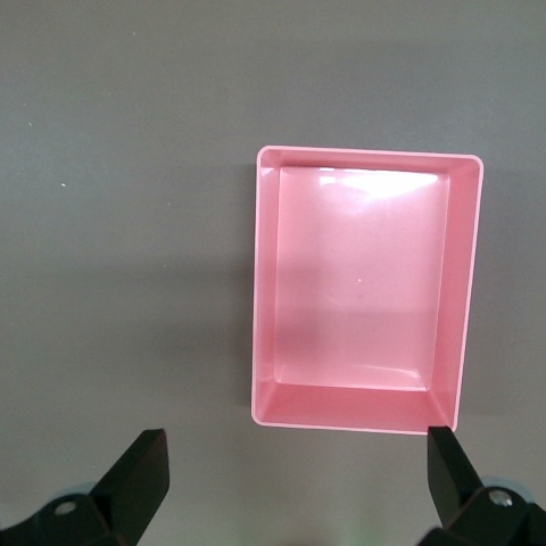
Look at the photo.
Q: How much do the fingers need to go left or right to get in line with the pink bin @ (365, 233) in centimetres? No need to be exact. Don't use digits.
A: Right: seven centimetres.
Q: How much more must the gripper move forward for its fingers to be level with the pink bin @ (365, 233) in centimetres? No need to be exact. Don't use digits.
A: Forty-two centimetres.
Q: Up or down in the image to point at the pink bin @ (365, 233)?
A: Up.
